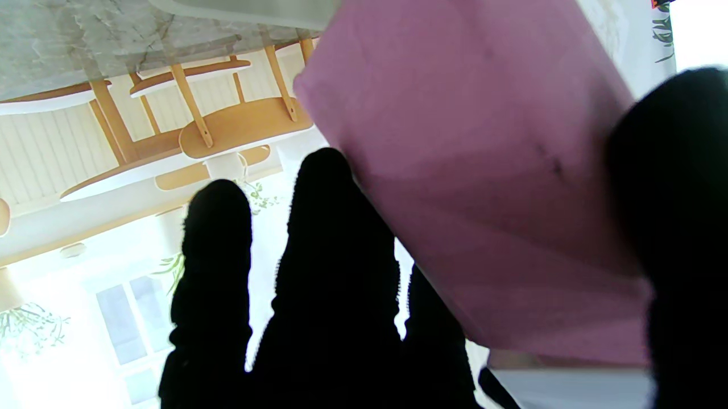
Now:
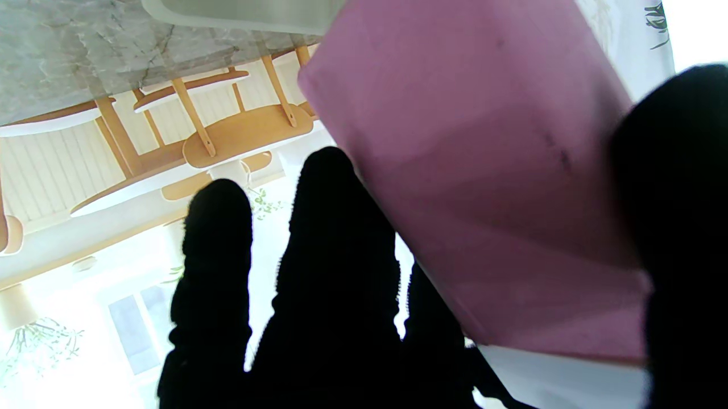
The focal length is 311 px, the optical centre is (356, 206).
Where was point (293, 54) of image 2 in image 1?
[297, 46]
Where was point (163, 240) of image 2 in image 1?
[155, 230]
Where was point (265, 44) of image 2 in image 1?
[269, 34]
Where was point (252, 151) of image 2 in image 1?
[250, 144]
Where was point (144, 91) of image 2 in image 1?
[142, 75]
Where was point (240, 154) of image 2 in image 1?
[238, 147]
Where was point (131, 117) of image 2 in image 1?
[127, 102]
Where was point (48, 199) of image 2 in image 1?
[37, 182]
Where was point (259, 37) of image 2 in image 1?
[263, 27]
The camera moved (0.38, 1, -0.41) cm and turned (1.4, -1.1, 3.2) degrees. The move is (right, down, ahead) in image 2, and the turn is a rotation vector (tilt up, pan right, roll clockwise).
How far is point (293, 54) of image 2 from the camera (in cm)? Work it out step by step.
Same point in image 1: (297, 46)
Lens distortion: small
Corrected for the turn = (297, 46) rotated by (-1.4, 1.1, -3.2) degrees = (295, 59)
Disparity in y = 59 - 54 = 5 px, too small to triangulate
Estimated depth ~ 46.6 cm
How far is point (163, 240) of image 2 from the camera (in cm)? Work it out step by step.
Same point in image 1: (155, 230)
Lens distortion: small
Corrected for the turn = (155, 230) rotated by (-1.4, 1.1, -3.2) degrees = (165, 248)
Disparity in y = 248 - 240 = 8 px, too small to triangulate
Estimated depth ~ 39.5 cm
